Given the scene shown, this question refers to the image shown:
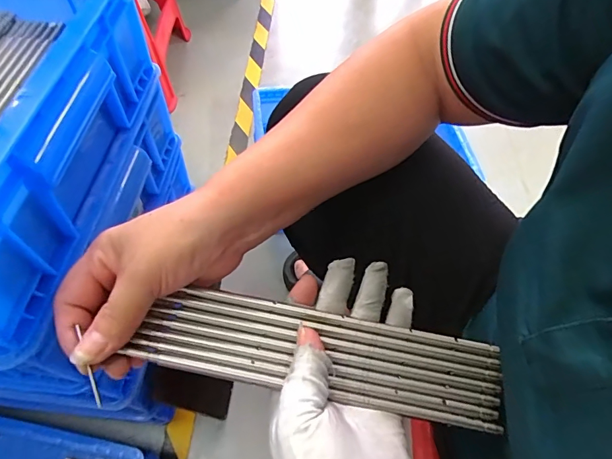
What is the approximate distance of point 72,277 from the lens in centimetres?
24.6

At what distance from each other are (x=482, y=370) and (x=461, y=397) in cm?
2.4

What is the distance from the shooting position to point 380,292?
0.935 ft

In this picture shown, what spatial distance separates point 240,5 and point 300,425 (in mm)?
1310

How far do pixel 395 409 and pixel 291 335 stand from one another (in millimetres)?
81

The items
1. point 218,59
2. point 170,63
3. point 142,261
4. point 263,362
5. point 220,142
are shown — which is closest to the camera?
point 142,261

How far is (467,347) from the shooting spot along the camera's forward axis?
11.24 inches

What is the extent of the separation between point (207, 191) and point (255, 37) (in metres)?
0.950

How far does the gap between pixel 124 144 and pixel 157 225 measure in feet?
0.518

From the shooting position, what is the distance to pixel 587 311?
18.4 cm

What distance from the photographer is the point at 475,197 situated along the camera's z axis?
1.278 ft

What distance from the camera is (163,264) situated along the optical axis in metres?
0.239

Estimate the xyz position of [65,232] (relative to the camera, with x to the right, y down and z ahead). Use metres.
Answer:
(-0.181, 0.002, 0.302)

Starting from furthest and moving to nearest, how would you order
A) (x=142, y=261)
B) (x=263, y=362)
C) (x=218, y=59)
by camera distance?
(x=218, y=59) → (x=263, y=362) → (x=142, y=261)

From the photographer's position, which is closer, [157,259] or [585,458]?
[585,458]

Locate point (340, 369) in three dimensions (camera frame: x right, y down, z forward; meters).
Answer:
(0.022, 0.092, 0.271)

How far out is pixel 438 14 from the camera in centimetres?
29.0

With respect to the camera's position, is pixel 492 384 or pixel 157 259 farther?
pixel 492 384

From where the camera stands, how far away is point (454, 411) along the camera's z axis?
270mm

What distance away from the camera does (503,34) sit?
0.241m

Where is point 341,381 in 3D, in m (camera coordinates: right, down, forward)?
(0.023, 0.098, 0.267)

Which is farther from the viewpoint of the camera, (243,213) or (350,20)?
(350,20)

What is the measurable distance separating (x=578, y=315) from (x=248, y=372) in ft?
0.597
